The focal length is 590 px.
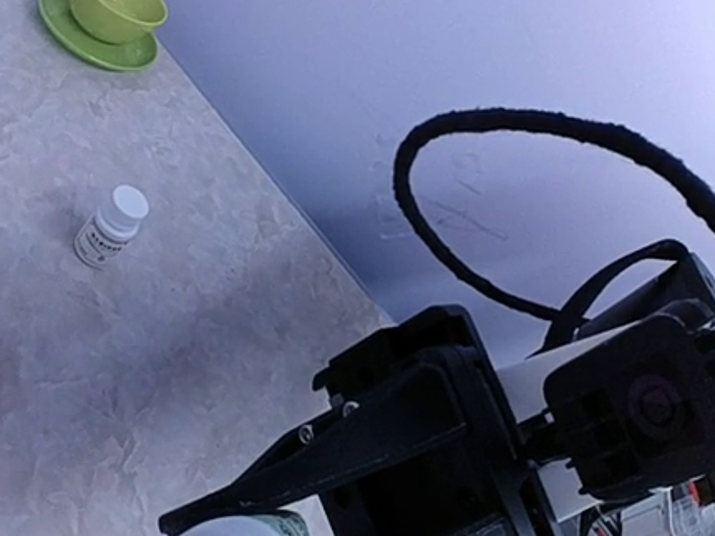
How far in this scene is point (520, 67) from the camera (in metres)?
0.610

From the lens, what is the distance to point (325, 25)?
0.665 metres

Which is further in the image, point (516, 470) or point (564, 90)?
point (564, 90)

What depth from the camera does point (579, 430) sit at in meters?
0.125

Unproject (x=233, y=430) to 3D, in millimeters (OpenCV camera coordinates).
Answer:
(-91, 117, 407)

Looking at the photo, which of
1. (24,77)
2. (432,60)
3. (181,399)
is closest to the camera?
(181,399)

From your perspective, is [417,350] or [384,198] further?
[384,198]

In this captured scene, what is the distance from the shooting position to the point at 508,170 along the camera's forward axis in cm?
65.4

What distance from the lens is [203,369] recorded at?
42.1 centimetres

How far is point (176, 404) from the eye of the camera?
38.4 centimetres

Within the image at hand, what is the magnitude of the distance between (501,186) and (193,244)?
14.14 inches

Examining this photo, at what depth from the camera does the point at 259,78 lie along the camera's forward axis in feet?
2.342

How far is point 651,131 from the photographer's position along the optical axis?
583 mm

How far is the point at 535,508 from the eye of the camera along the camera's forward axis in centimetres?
15.4

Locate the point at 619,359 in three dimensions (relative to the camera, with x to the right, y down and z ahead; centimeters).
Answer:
(5.5, 1.9, 11.4)

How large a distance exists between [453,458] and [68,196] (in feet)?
1.235

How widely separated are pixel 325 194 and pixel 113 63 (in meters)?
0.312

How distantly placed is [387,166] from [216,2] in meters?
0.314

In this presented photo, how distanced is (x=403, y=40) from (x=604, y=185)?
0.282 meters

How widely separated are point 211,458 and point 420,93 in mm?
466

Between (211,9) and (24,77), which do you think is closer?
(24,77)

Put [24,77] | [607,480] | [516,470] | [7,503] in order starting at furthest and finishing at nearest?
[24,77], [7,503], [516,470], [607,480]

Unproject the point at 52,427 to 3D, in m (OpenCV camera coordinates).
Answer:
(-0.179, 0.090, 0.302)
